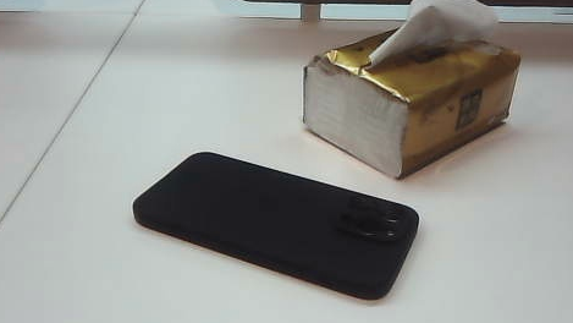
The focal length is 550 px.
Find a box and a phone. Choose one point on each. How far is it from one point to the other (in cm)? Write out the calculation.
Box: at (400, 113), depth ≈ 35.1 cm
Phone: at (331, 236), depth ≈ 31.2 cm
Offset in the image plane ≈ 8.9 cm
Depth offset = 35.1 − 31.2 = 3.9 cm
Total distance = √(offset in the image plane² + depth offset²) = √(8.9² + 3.9²) = 9.7 cm
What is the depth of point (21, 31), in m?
0.587
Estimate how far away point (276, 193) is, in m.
0.343
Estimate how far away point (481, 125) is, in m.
0.421
